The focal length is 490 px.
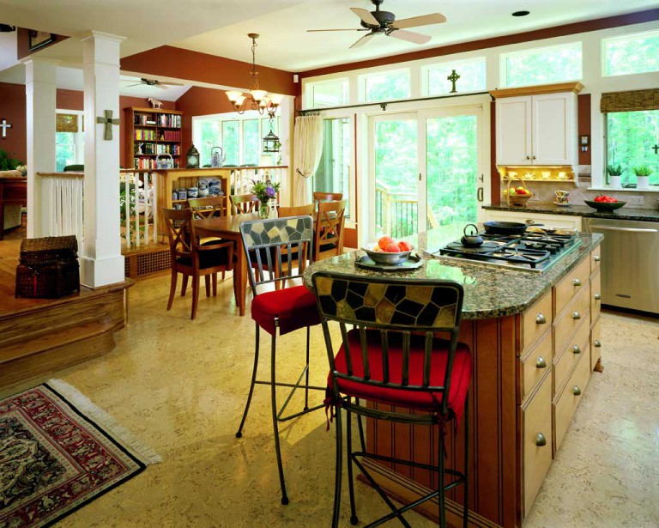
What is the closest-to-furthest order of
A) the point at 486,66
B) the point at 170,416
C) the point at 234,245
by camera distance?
the point at 170,416 → the point at 234,245 → the point at 486,66

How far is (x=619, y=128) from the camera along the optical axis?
516 cm

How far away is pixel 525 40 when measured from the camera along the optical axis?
5.71 metres

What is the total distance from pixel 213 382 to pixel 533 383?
2035 mm

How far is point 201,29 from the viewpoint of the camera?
3820mm

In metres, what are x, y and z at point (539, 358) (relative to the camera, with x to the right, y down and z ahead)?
(0.78, 0.35, 1.81)

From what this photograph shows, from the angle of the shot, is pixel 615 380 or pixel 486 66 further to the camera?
pixel 486 66

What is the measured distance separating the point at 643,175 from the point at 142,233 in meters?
5.86

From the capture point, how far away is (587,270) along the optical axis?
8.80 ft

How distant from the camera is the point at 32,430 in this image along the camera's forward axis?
2.53 m

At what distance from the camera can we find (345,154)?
7711mm

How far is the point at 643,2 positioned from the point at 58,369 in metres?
5.99

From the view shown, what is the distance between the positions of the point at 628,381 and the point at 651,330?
50.8 inches

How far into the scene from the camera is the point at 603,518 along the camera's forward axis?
1896mm

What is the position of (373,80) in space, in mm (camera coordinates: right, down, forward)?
(657, -2731, 7273)

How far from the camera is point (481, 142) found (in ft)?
20.2

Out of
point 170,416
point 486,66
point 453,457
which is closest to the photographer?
point 453,457

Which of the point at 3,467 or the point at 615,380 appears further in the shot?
the point at 615,380

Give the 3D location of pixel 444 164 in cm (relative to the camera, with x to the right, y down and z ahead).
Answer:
(155, -135, 663)

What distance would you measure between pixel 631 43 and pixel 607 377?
3.78 m

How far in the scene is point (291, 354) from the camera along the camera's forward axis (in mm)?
3592

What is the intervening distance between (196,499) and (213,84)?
20.2 ft

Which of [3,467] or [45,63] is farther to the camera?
[45,63]
